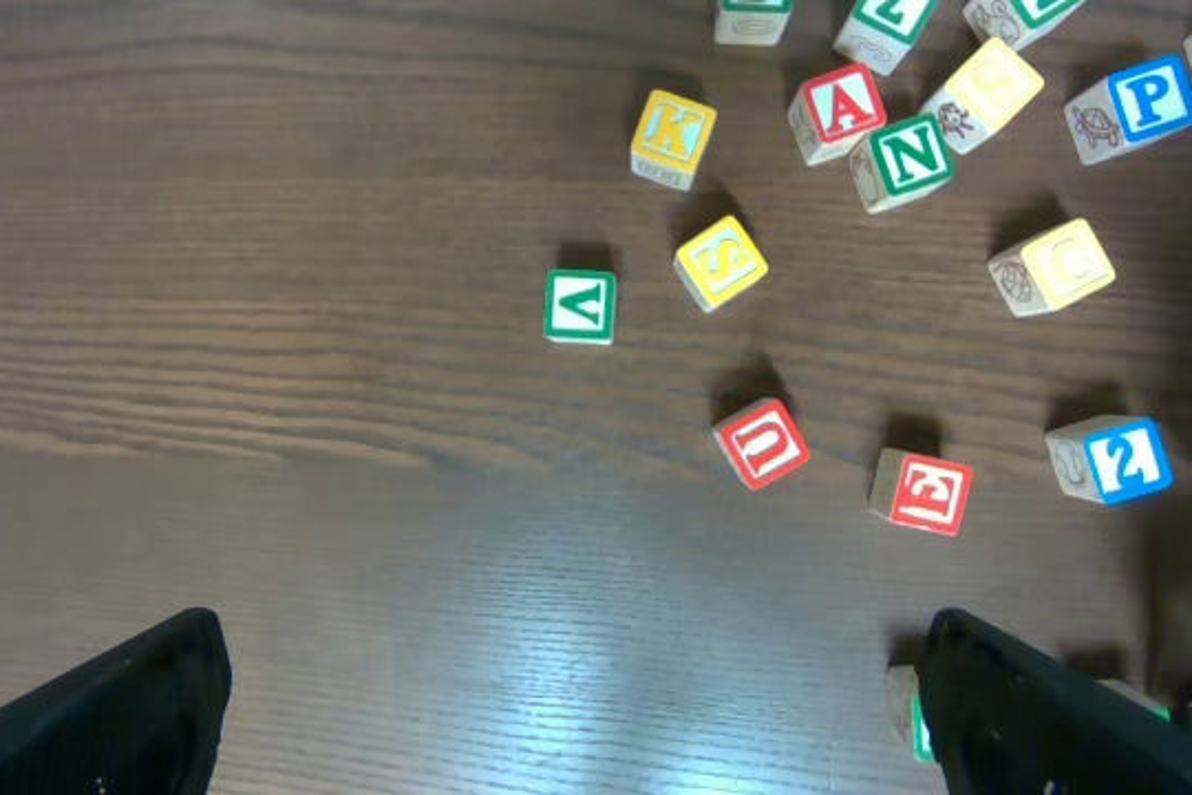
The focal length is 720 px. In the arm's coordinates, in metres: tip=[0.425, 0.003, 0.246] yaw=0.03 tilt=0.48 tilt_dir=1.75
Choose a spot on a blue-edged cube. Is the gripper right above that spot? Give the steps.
Blue-edged cube: at (1107, 449)
Going straight down, the gripper lands at: (605, 479)
Error right in the picture ≈ 0.211 m
Error up in the picture ≈ 0.018 m
Picture right, in the arm's axes = (cos(yaw), sin(yaw)) = (cos(0.03), sin(0.03)) = (1.000, 0.030)
Picture up, in the arm's axes = (-sin(yaw), cos(yaw)) = (-0.030, 1.000)
Move = error right × picture right + error up × picture up = 0.211 × (1.000, 0.030) + 0.018 × (-0.030, 1.000) = (0.210, 0.024) m
New position = tip + move = (0.425, 0.003) + (0.210, 0.024) = (0.635, 0.027) m
Length of the move = √(0.210² + 0.024²) = 0.211 m
Lined up (within 0.02 m)? 0.211 ≥ 0.02, so no
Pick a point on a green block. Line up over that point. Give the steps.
Green block: at (583, 290)
Going straight down, the gripper lands at: (605, 479)
Error right in the picture ≈ -0.009 m
Error up in the picture ≈ 0.086 m
Picture right, in the arm's axes = (cos(yaw), sin(yaw)) = (cos(0.03), sin(0.03)) = (1.000, 0.030)
Picture up, in the arm's axes = (-sin(yaw), cos(yaw)) = (-0.030, 1.000)
Move = error right × picture right + error up × picture up = -0.009 × (1.000, 0.030) + 0.086 × (-0.030, 1.000) = (-0.012, 0.086) m
New position = tip + move = (0.425, 0.003) + (-0.012, 0.086) = (0.413, 0.089) m
Length of the move = √((-0.012)² + 0.086²) = 0.087 m
Lined up before moving (within 0.02 m)? 0.087 ≥ 0.02, so no
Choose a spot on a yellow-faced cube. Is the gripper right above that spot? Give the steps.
Yellow-faced cube: at (720, 263)
Going straight down, the gripper lands at: (605, 479)
Error right in the picture ≈ 0.050 m
Error up in the picture ≈ 0.098 m
Picture right, in the arm's axes = (cos(yaw), sin(yaw)) = (cos(0.03), sin(0.03)) = (1.000, 0.030)
Picture up, in the arm's axes = (-sin(yaw), cos(yaw)) = (-0.030, 1.000)
Move = error right × picture right + error up × picture up = 0.050 × (1.000, 0.030) + 0.098 × (-0.030, 1.000) = (0.047, 0.100) m
New position = tip + move = (0.425, 0.003) + (0.047, 0.100) = (0.472, 0.103) m
Length of the move = √(0.047² + 0.100²) = 0.110 m
Lined up (within 0.02 m)? 0.110 ≥ 0.02, so no
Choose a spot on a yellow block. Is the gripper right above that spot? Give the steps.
Yellow block: at (994, 85)
Going straight down, the gripper lands at: (605, 479)
Error right in the picture ≈ 0.164 m
Error up in the picture ≈ 0.172 m
Picture right, in the arm's axes = (cos(yaw), sin(yaw)) = (cos(0.03), sin(0.03)) = (1.000, 0.030)
Picture up, in the arm's axes = (-sin(yaw), cos(yaw)) = (-0.030, 1.000)
Move = error right × picture right + error up × picture up = 0.164 × (1.000, 0.030) + 0.172 × (-0.030, 1.000) = (0.159, 0.177) m
New position = tip + move = (0.425, 0.003) + (0.159, 0.177) = (0.584, 0.180) m
Length of the move = √(0.159² + 0.177²) = 0.238 m
Lined up (within 0.02 m)? 0.238 ≥ 0.02, so no
